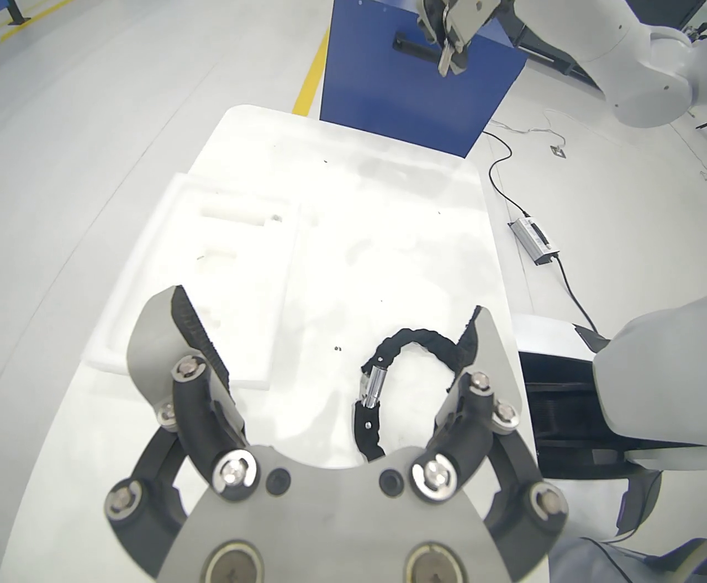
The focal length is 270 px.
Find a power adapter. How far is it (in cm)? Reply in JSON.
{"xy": [533, 240], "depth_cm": 139.0}
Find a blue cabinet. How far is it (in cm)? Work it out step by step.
Location: (420, 99)
Edges: (327, 54), (501, 100)
Size in pixels = √((501 − 327)² + (100 − 54)²) = 180 px
Actual size ≈ 40.1 cm
Depth = focal length × actual size ÷ size in pixels = 270 × 40.1 ÷ 180 = 60.1 cm
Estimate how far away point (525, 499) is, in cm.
6.3
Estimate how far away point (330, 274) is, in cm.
41.8
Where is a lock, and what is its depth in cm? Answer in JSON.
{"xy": [376, 386], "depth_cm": 31.3}
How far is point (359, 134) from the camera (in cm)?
60.7
